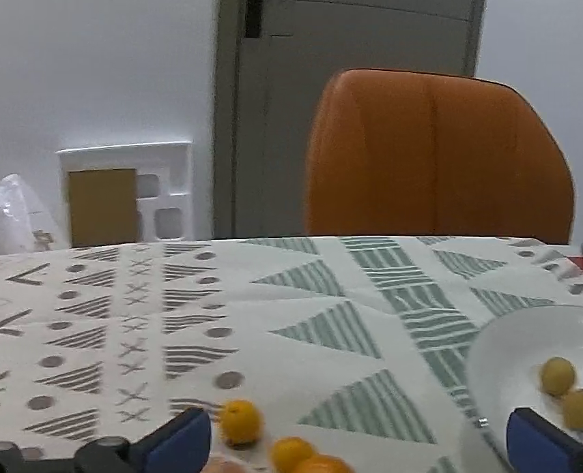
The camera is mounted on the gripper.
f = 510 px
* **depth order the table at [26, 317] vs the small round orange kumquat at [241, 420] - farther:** The table
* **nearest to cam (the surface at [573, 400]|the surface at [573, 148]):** The surface at [573, 400]
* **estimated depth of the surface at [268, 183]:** 69 inches
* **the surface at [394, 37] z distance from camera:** 63 inches
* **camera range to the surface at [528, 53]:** 53 inches
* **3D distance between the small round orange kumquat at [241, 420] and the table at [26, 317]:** 9 inches
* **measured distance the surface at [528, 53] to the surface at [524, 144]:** 30 inches
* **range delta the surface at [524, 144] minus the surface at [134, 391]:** 19 inches
